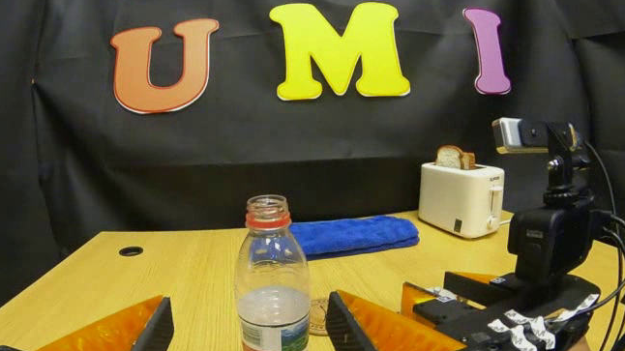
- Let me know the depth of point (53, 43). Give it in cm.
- 56.4 cm
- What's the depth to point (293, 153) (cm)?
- 71.9 cm
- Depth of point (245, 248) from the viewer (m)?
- 0.195 m
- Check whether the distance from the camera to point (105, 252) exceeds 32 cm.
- yes
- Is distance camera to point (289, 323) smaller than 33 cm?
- yes
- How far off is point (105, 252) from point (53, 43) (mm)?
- 688 mm
